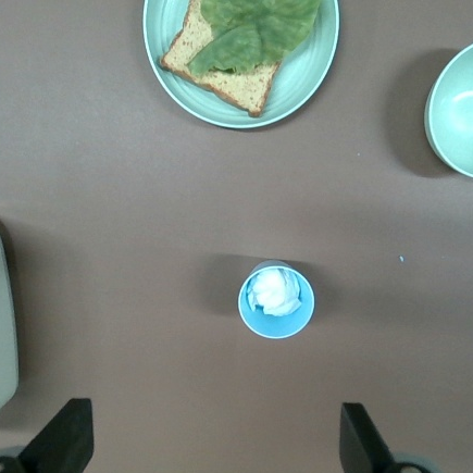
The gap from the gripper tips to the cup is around eleven inches.
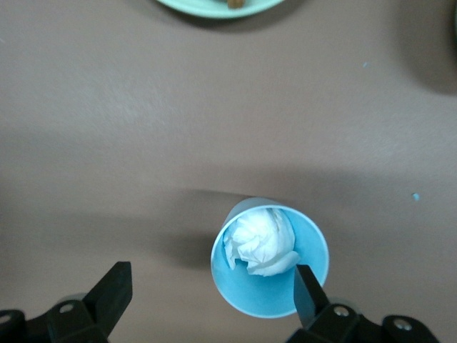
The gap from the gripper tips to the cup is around two inches.
